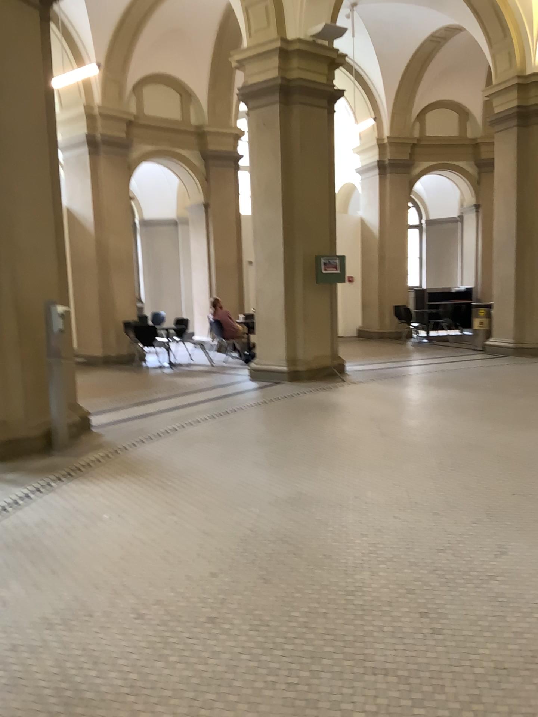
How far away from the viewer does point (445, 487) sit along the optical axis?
404 cm

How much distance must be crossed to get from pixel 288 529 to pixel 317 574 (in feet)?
1.82

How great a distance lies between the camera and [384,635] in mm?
2391

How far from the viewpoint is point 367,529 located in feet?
11.2

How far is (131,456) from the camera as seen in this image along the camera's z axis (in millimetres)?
4902

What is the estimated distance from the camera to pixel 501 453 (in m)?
4.68

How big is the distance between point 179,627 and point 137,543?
0.90m

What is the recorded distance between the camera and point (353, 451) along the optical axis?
16.1ft

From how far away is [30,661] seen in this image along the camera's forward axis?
2.31 m

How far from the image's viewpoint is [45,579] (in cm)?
295

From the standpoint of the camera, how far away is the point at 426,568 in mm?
2924

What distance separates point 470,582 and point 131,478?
253 centimetres

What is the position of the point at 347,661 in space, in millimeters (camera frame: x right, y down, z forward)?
(291, 1146, 2244)

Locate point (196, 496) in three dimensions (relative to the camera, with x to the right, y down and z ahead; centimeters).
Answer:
(-50, 94, 402)

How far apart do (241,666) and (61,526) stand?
178cm

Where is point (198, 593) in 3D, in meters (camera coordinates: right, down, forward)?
(-0.33, 1.10, 2.76)
